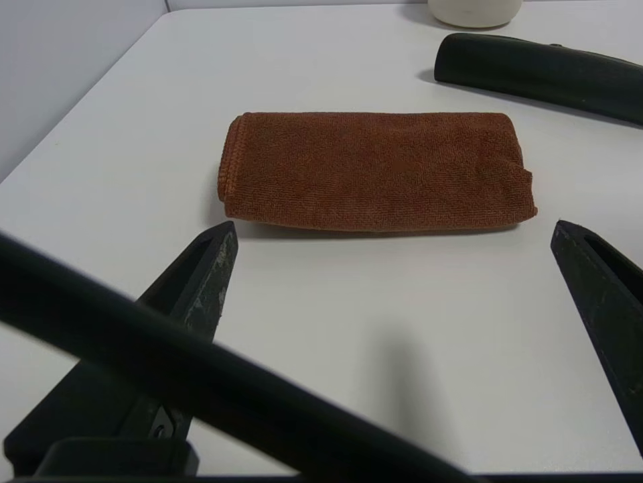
Question: How far does the spot at pixel <633, 122> lie from the point of view of this shot?
Answer: 315 mm.

Question: From where this photo was taken, how far away is the spot at pixel <519, 70>?
Answer: 338 mm.

Question: Could you figure out which of the spot at pixel <463, 322> and the spot at pixel <165, 303> is farther away?
Answer: The spot at pixel <463, 322>.

Question: How much distance separates the camera from the spot at pixel <540, 216>?
Answer: 257 mm.

Question: Distance, the spot at pixel <418, 190> to the spot at pixel <297, 58>?
Answer: 267 mm.

Question: At what distance from the camera does the spot at pixel <418, 190> appear?
Answer: 235 mm.

Question: Work out how far the spot at pixel <297, 58> is from the camera's viewpoint.
Answer: 437 mm.

Question: How far does the spot at pixel <463, 322> sit from the spot at pixel <519, 70>?
Answer: 238 mm.

